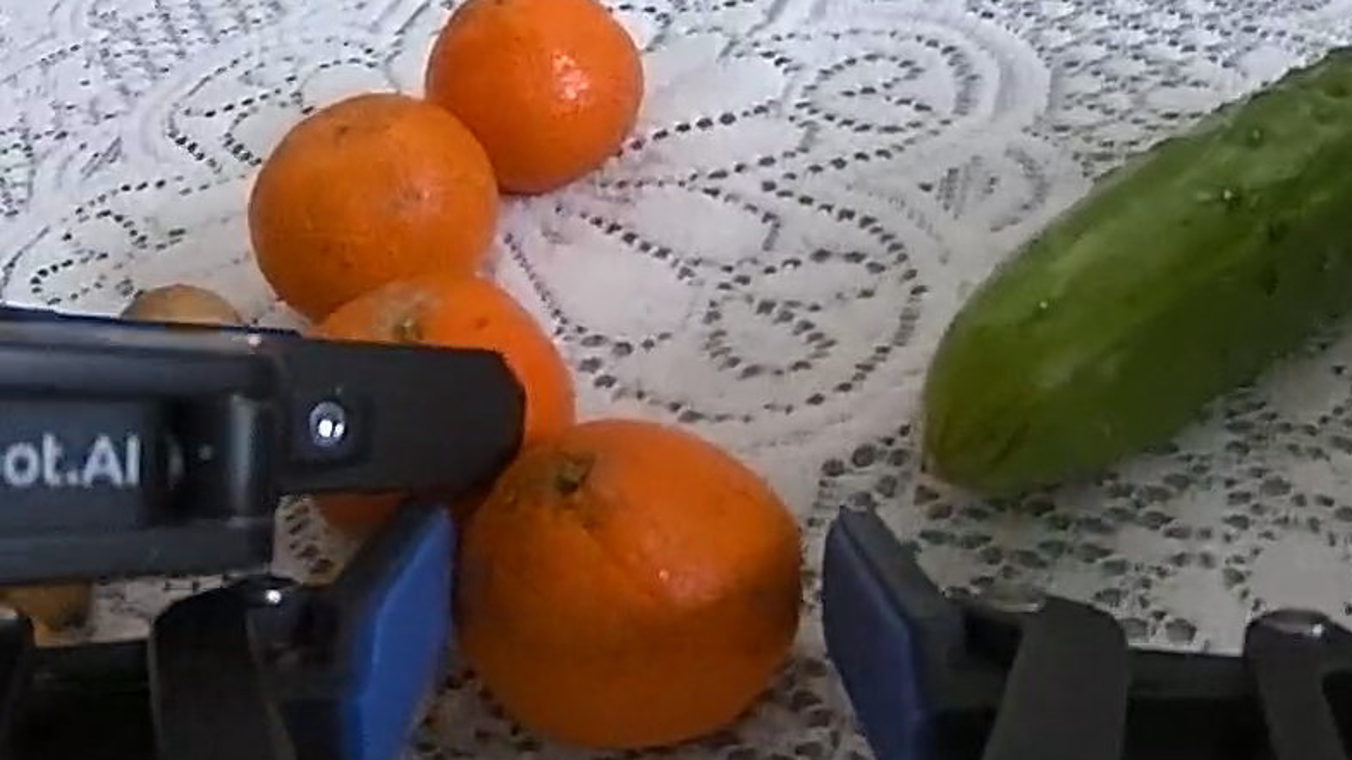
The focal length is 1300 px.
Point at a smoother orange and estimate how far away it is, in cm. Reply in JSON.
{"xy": [379, 188], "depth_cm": 22.6}
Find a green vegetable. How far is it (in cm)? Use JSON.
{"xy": [1266, 219], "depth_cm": 17.4}
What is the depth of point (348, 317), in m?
0.189
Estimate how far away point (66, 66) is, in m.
0.391
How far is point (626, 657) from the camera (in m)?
0.133
